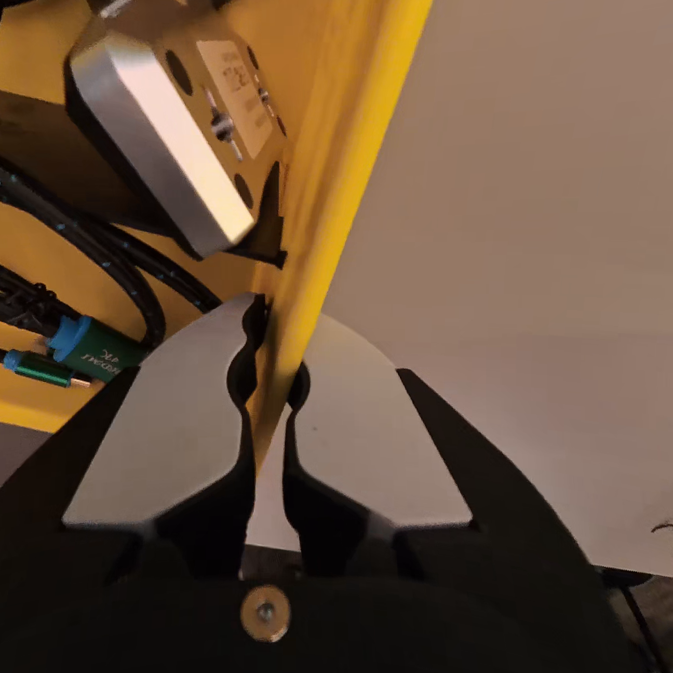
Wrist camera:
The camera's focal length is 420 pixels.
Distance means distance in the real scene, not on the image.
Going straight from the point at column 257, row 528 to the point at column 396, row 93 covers 365 mm.
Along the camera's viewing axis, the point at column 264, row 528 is 359 mm out.
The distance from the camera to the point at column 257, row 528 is 361 mm.
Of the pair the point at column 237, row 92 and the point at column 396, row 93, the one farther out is the point at column 237, row 92.
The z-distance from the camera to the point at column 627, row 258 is 202 mm.
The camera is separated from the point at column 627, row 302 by 218 mm.
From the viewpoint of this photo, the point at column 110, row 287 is 189 mm away.
